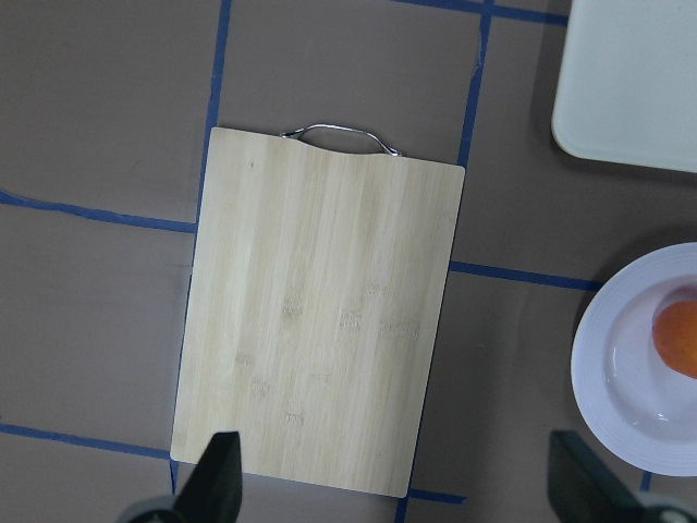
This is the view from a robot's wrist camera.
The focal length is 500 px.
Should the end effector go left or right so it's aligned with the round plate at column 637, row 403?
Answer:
right
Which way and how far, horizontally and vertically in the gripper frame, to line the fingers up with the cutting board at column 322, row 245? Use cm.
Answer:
left: 4.3 and up: 3.7
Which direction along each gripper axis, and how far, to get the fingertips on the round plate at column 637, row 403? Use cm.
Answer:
right: 26.4, down: 11.6 and forward: 32.2
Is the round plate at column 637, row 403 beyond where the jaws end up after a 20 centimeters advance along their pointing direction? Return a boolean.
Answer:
True
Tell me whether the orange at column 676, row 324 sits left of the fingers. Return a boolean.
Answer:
False
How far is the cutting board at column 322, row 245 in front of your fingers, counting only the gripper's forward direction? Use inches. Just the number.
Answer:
13.1
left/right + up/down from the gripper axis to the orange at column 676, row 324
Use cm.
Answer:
right: 27.2 and down: 2.8
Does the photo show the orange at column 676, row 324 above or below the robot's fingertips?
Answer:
Above
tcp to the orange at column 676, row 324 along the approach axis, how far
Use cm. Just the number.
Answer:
28.5
